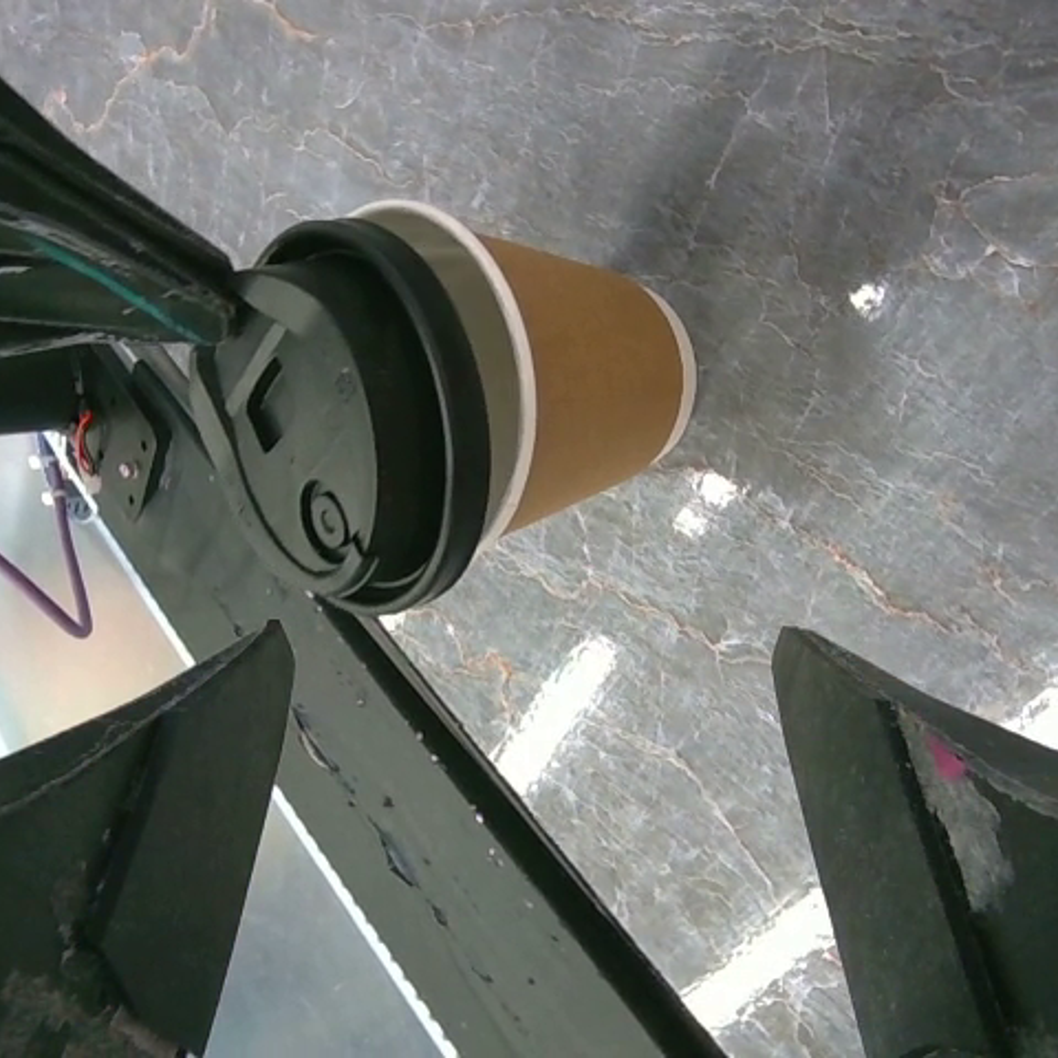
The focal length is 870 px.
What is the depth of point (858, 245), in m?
0.220
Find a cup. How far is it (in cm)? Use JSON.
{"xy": [587, 369], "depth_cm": 20.1}
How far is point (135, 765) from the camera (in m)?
0.093
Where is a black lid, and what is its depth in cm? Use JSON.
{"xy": [338, 408], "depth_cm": 16.9}
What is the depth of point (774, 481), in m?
0.248
